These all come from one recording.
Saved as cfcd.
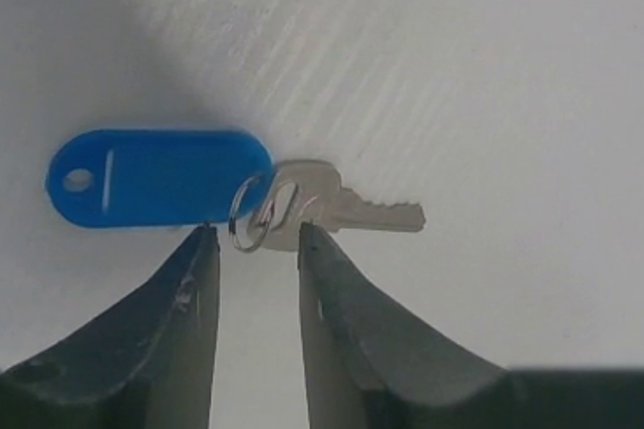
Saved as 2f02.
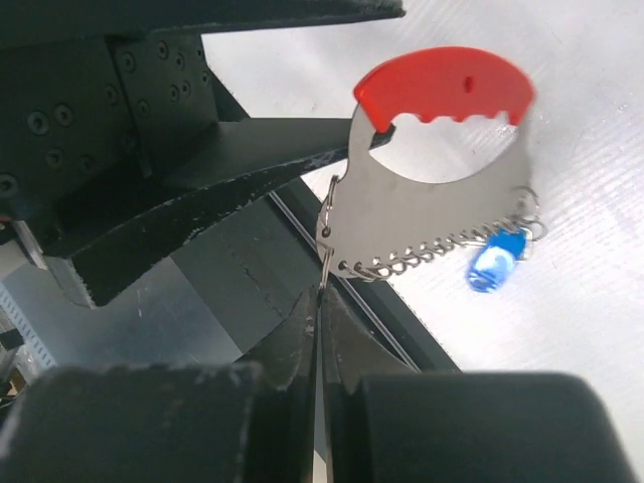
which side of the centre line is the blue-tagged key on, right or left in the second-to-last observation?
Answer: left
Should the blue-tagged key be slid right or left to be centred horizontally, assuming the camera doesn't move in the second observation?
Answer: left
